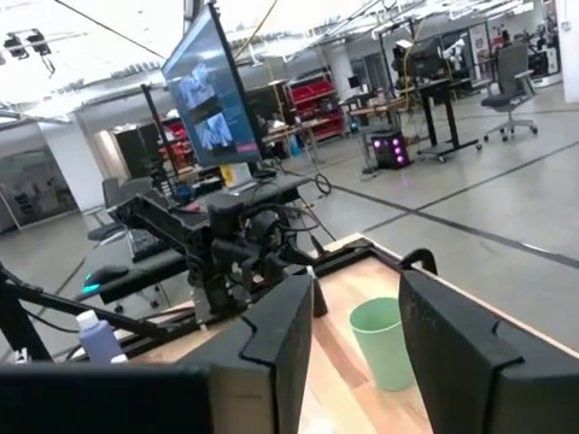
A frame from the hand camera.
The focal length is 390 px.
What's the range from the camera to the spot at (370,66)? 575 centimeters.
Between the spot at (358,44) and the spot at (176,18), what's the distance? 253 centimeters.
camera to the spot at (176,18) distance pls 473 centimeters.
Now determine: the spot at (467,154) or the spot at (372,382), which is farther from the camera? The spot at (467,154).
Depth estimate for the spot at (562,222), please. 257 centimeters.
